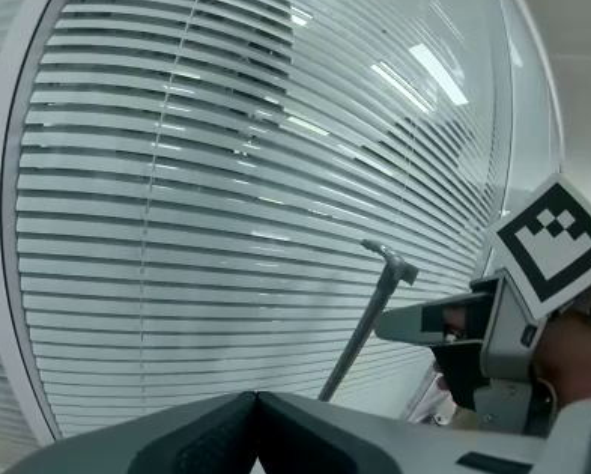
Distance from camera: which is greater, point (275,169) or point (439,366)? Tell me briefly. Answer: Farther: point (275,169)
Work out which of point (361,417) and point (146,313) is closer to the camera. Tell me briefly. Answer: Point (361,417).
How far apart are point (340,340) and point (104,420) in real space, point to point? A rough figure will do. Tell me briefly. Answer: ~42 centimetres
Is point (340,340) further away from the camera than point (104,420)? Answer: Yes
